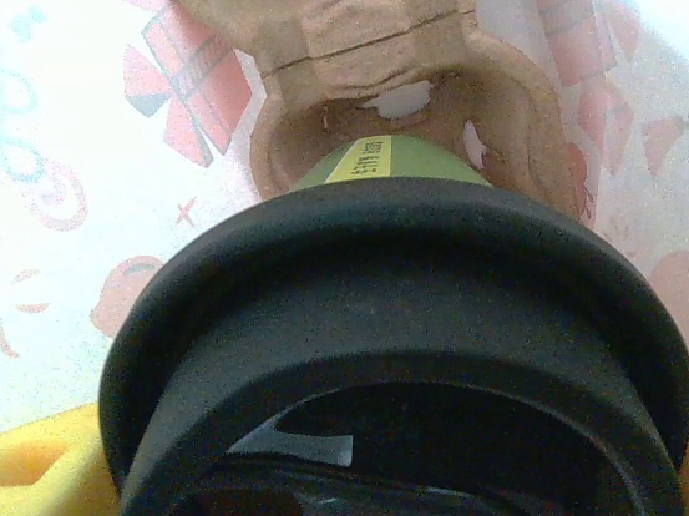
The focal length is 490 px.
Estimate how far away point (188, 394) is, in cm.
5.5
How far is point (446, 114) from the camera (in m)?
0.157
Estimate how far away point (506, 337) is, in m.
0.051
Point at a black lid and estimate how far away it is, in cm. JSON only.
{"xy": [396, 298], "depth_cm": 5.3}
